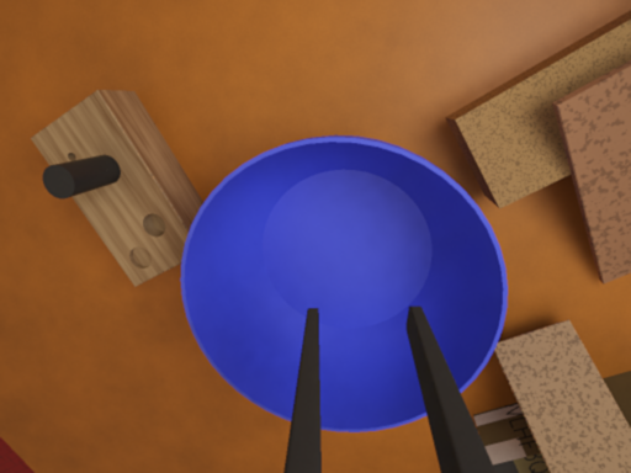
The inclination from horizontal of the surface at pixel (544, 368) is 42 deg.
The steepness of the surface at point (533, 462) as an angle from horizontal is 1 deg.
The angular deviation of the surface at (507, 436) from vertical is 0 deg.
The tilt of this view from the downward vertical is 20 deg.
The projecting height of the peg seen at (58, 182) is 4 cm.
